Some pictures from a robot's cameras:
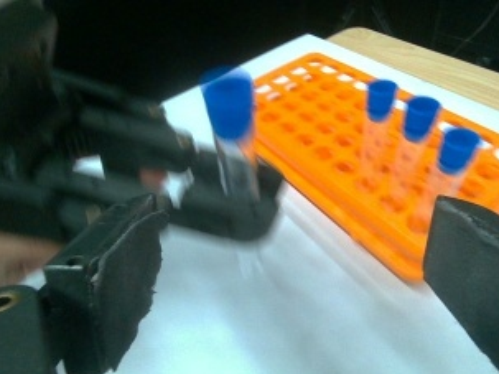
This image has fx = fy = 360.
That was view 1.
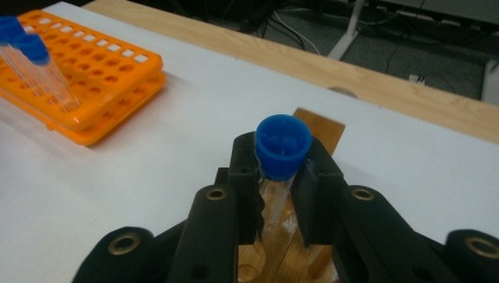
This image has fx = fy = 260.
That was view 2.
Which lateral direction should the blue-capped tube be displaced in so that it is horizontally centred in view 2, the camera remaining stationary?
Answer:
right
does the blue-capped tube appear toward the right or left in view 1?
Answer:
right
